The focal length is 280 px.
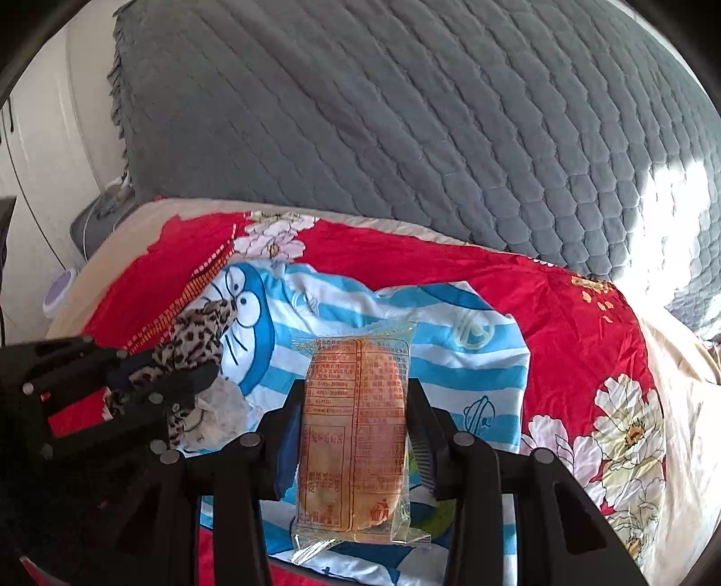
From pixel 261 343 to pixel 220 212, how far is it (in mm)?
288

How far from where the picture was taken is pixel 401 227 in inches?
15.82

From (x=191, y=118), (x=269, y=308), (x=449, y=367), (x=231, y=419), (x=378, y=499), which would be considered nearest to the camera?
(x=378, y=499)

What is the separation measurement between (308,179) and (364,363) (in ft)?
1.305

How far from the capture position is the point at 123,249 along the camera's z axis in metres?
0.365

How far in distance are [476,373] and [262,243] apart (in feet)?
0.994

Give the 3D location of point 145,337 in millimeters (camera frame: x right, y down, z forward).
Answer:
(-248, 28, 253)

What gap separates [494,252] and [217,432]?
39.7cm

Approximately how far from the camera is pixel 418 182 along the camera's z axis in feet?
1.216

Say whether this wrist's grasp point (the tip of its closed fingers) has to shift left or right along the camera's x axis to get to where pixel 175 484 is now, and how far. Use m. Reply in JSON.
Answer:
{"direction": "left", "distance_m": 0.048}

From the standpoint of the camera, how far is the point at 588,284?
30.0 centimetres

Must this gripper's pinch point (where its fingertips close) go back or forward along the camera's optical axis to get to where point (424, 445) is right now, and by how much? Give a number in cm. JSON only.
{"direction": "back", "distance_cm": 5.4}

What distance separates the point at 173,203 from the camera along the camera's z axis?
44.8 cm

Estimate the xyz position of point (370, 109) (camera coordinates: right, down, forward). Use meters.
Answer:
(0.017, -0.286, 0.311)

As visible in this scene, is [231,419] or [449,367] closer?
[231,419]

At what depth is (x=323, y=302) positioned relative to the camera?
9.84 inches

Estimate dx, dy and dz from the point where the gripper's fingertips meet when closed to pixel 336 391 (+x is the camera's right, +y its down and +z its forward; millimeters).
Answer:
(-8, -10, -35)

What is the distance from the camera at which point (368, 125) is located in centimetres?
32.8

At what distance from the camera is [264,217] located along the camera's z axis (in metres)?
0.376

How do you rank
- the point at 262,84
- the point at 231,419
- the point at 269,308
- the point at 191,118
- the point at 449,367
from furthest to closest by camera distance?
the point at 191,118 → the point at 262,84 → the point at 269,308 → the point at 449,367 → the point at 231,419

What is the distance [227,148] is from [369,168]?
25.9 cm

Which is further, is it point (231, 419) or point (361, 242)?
point (361, 242)

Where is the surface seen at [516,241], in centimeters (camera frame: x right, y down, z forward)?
(25.7, -11.7, 38.7)

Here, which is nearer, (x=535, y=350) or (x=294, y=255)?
(x=535, y=350)

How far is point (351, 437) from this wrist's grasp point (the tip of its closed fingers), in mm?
46

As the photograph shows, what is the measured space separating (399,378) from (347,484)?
4.2cm

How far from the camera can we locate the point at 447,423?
0.262 ft
